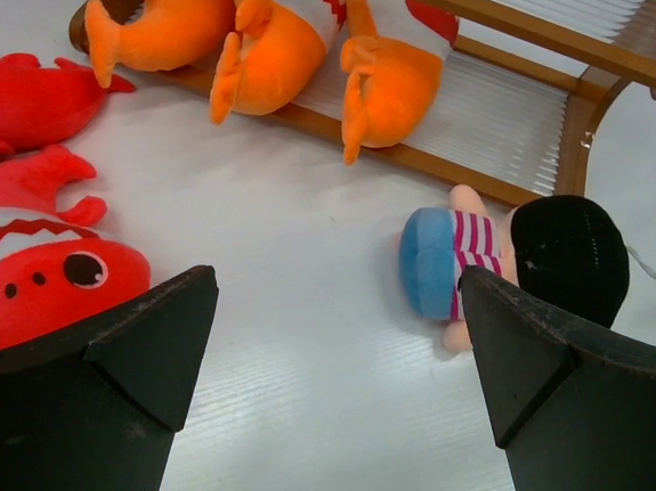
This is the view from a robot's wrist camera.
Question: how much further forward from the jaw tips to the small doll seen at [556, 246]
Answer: 9.9 centimetres

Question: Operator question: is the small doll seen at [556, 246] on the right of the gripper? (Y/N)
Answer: Y

